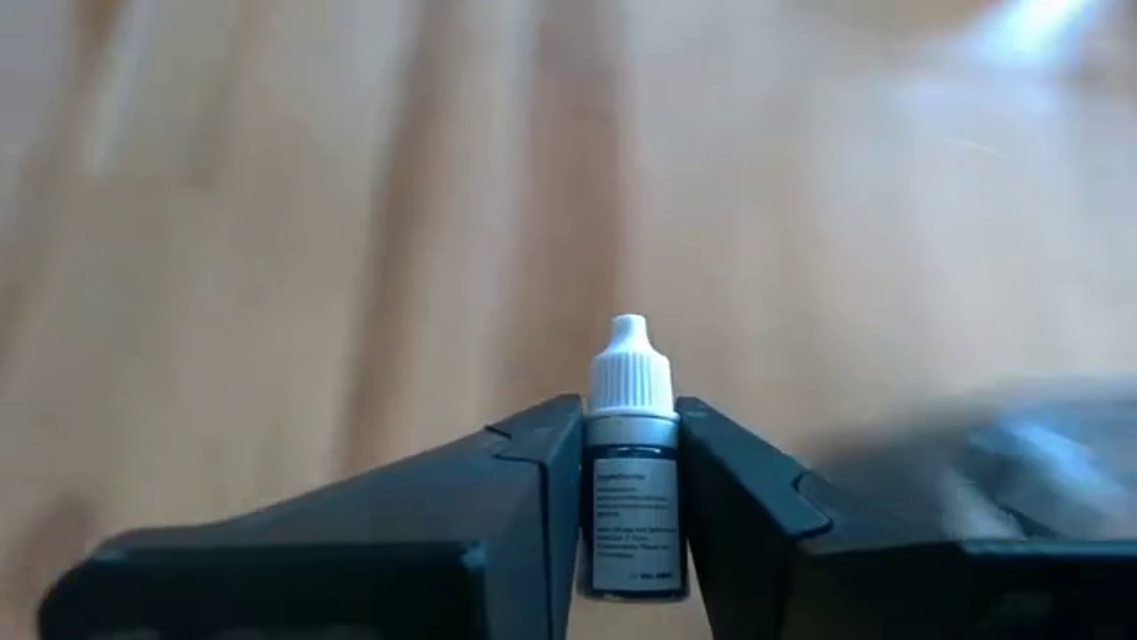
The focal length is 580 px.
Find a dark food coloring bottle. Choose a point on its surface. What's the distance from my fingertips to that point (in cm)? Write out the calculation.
Where the fingertips would meet: pixel (635, 416), depth ≈ 10.9 cm
Dark food coloring bottle: pixel (633, 562), depth ≈ 8.1 cm
Forward = object depth − fingertip depth = 8.1 − 10.9 = -2.8 cm
Right of the fingertips ≈ -0.3 cm
Down from the fingertips ≈ 1.6 cm
Distance = √(forward² + right² + down²) = √((-2.8)² + (-0.3)² + 1.6²) = 3.2 cm
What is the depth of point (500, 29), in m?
0.21
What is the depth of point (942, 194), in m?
0.24
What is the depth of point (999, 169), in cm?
24.6
